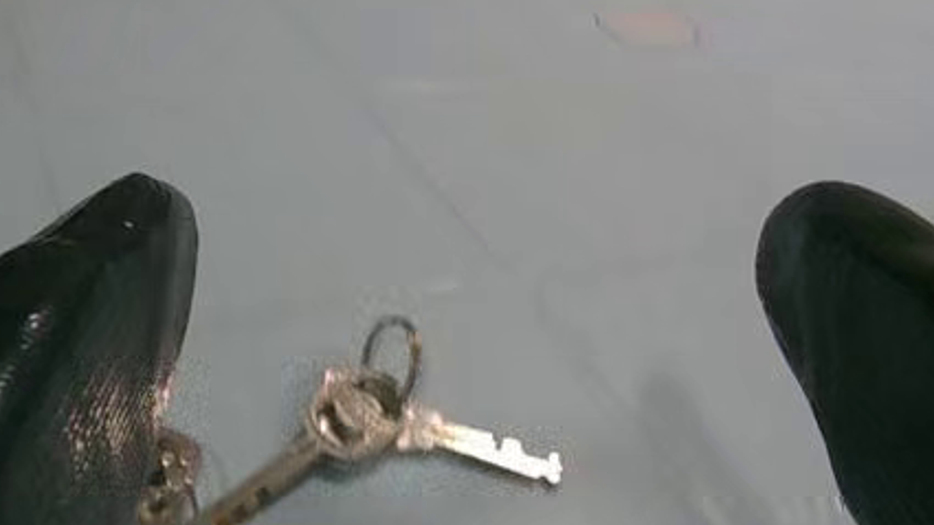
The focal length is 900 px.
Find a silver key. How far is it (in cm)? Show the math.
Location: (429, 431)
Endpoints: (400, 426), (561, 461)
Apparent size = √((561 − 400)² + (461 − 426)²) = 165 px
True size ≈ 3.5 cm
Distance from the camera = focal length × true size ÷ apparent size = 900 × 3.5 ÷ 165 = 19.1 cm
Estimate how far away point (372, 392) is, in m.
0.20
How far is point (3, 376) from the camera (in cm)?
6.2
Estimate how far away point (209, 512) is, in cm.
17.0
